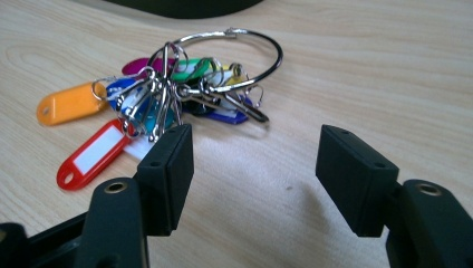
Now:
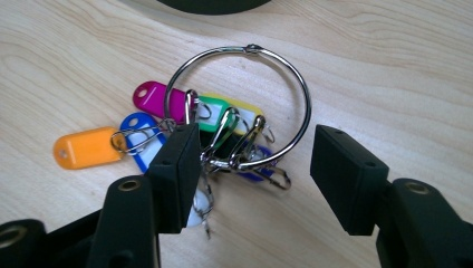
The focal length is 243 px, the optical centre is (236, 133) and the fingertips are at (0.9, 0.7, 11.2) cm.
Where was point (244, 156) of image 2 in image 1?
[215, 83]
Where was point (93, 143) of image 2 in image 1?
[75, 97]
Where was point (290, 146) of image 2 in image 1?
[262, 74]
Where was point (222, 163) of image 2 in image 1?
[194, 91]
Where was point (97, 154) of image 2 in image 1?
[76, 106]
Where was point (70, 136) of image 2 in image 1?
[56, 93]
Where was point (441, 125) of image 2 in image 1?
[420, 72]
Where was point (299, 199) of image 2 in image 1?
[280, 139]
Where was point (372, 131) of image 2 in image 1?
[349, 80]
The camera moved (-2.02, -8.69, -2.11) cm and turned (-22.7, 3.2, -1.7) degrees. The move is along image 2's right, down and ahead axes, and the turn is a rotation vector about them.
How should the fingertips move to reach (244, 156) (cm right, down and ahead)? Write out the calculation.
In image 1: (215, 83)
Lens distortion: small
Without the rotation = (215, 83) rotated by (22.7, -3.2, 1.7) degrees = (199, -35)
Shift in y = -35 - 156 = -191 px
Pixels from centre = -35 - 133 = -168 px
Depth = (focal length · move down - pixels from centre · move ahead) / shift = (243 · (-8.69) - (-168) · (-2.11)) / (-191) = (-2111.67 - 354.48) / (-191) = -2466.15 / (-191) = 12.9 cm
Right of the camera = (x - centre x) · depth / focal length = (244 - 236) · 12.9 / 243 = 0.4 cm
Down from the camera = (y - centre y) · depth / focal length = (156 - 133) · 12.9 / 243 = 1.2 cm
From the fingertips = (right, down, depth) - fingertips = (0.4, 1.2, 12.9) - (0.9, 0.7, 11.2) = (-0.5, 0.5, 1.7) cm
Would closing now pinch that exact spot? maybe
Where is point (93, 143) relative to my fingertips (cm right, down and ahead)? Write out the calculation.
In image 1: (75, 97)
Lens distortion: small
Without the rotation = (75, 97) rotated by (22.7, -3.2, 1.7) degrees = (28, -25)
Shift in y = -25 - 143 = -168 px
Pixels from centre = -25 - 133 = -158 px
Depth = (focal length · move down - pixels from centre · move ahead) / shift = (243 · (-8.69) - (-158) · (-2.11)) / (-168) = (-2111.67 - 333.38) / (-168) = -2445.05 / (-168) = 14.6 cm
Right of the camera = (x - centre x) · depth / focal length = (93 - 236) · 14.6 / 243 = -8.6 cm
Down from the camera = (y - centre y) · depth / focal length = (143 - 133) · 14.6 / 243 = 0.6 cm
From the fingertips = (right, down, depth) - fingertips = (-8.6, 0.6, 14.6) - (0.9, 0.7, 11.2) = (-9.5, -0.1, 3.4) cm
Would closing now pinch that exact spot? no
